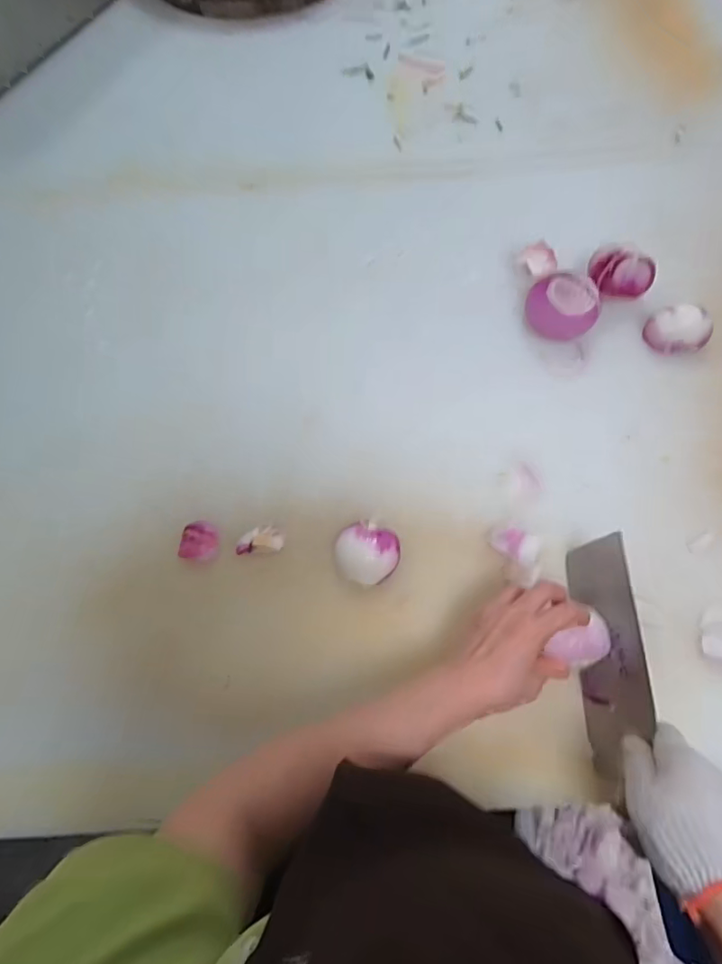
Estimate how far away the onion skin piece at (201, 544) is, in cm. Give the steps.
Endpoints: (179, 542), (219, 541)
Physical size ~ 4.2 cm
Apparent size = sqrt((219 - 179)**2 + (542 - 541)**2) = 40 px
Focal length ~ 520 px
Distance = focal length * physical size / apparent size = 520 * 4.2 / 40 = 54.6 cm
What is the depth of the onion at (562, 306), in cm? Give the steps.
Endpoints: (523, 306), (601, 306)
Physical size ~ 9.2 cm
Apparent size = 601 - 523 = 78 px
Distance = focal length * physical size / apparent size = 520 * 9.2 / 78 = 61.3 cm
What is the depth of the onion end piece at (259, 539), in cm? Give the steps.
Endpoints: (236, 544), (284, 540)
Physical size ~ 5.1 cm
Apparent size = sqrt((284 - 236)**2 + (544 - 540)**2) = 48 px
Distance = focal length * physical size / apparent size = 520 * 5.1 / 48 = 55.2 cm
